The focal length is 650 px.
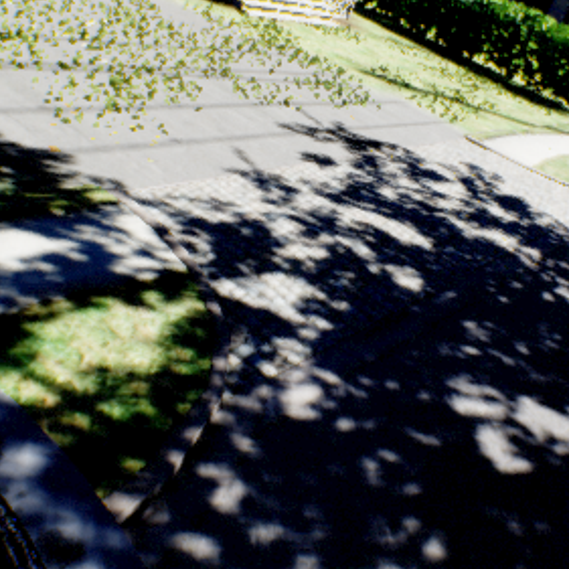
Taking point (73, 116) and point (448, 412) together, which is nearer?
point (448, 412)

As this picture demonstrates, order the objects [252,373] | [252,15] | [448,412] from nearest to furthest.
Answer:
[252,373] < [448,412] < [252,15]

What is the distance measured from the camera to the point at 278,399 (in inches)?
227

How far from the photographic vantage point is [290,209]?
8.75 meters

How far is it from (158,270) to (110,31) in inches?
320

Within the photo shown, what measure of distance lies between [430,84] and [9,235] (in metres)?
15.2

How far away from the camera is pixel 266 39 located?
16495 millimetres

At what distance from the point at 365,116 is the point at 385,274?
6.63 metres

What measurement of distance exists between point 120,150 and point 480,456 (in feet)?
19.1

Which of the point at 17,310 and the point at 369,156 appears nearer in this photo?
the point at 17,310

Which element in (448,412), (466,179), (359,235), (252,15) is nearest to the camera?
(448,412)

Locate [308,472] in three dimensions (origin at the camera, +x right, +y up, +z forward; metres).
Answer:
(0.22, -1.41, 5.24)

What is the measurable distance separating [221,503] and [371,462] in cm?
136

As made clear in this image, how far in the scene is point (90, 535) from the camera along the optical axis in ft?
10.0

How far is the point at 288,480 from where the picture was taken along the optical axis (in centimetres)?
512

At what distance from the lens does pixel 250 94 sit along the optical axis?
12.4 m

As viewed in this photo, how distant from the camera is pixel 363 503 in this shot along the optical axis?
16.9 ft

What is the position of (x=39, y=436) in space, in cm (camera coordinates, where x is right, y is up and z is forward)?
(-116, -70, 337)

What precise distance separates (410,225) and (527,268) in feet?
6.54

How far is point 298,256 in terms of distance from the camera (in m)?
7.77

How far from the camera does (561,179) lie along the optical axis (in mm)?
14432

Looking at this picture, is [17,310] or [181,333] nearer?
[17,310]

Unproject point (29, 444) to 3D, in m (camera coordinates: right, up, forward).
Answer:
(-1.18, -0.72, 3.31)
